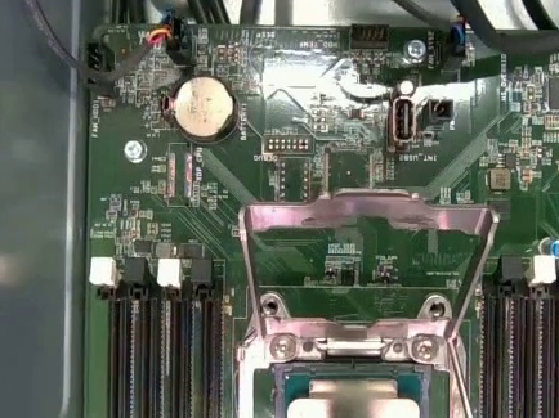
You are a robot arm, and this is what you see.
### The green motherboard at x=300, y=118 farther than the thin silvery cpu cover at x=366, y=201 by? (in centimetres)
6.2

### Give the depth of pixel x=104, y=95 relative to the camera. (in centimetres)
18.1

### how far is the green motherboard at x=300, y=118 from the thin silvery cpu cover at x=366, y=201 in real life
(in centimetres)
6.9

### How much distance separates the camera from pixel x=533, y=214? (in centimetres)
16.7

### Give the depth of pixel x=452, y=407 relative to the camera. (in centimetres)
16.1

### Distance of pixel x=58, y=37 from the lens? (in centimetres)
16.6

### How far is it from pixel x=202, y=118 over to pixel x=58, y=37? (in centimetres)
5.0

